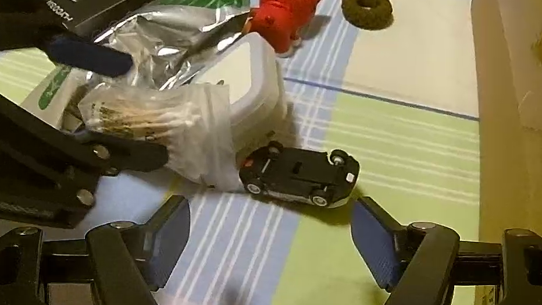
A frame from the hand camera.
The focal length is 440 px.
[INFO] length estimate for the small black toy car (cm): 6.1
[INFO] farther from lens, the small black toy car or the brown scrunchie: brown scrunchie
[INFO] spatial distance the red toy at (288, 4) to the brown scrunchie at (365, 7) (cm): 8.8
